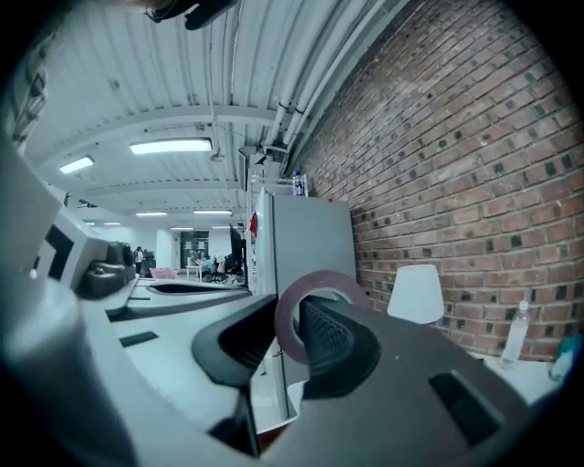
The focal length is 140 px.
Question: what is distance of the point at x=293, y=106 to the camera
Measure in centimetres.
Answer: Approx. 127.5 centimetres.

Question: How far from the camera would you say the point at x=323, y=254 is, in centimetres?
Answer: Approx. 71.1 centimetres.

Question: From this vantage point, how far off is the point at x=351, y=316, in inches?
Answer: Approx. 2.4 inches.

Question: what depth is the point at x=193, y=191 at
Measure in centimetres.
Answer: Approx. 301.5 centimetres.

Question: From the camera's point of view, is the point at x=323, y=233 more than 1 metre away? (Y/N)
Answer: N.

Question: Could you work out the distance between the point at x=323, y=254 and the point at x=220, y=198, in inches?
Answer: Approx. 140.4 inches.

